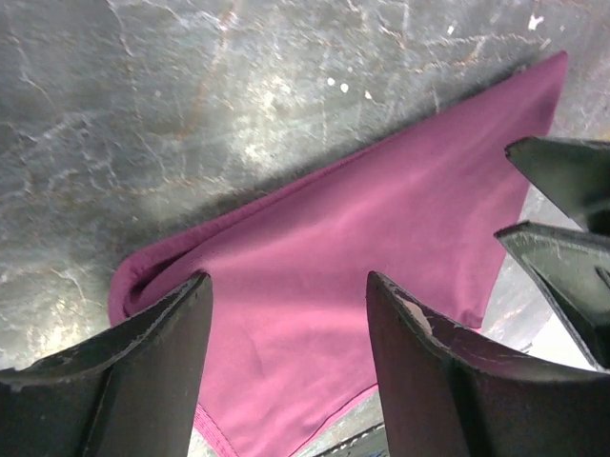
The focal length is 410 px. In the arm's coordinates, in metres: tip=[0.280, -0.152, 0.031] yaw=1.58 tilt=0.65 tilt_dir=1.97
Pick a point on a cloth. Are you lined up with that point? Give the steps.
Cloth: pixel (399, 211)
Where the gripper would land, going straight down: (258, 252)
Gap right in the image ≈ 0.083 m
Gap up in the image ≈ -0.014 m, after correcting for the viewing angle (in raw pixels, the point is above the landing spot)
Image right, in the arm's axes = (cos(yaw), sin(yaw)) = (cos(1.58), sin(1.58)) = (-0.009, 1.000)
Image up, in the arm's axes = (-sin(yaw), cos(yaw)) = (-1.000, -0.009)
Move = gap right × image right + gap up × image up = 0.083 × (-0.009, 1.000) + (-0.014) × (-1.000, -0.009) = (0.013, 0.083) m
New position = tip + move = (0.280, -0.152) + (0.013, 0.083) = (0.293, -0.069) m
Length of the move = √(0.013² + 0.083²) = 0.084 m
Lined up (within 0.02 m)? 0.084 ≥ 0.02, so no
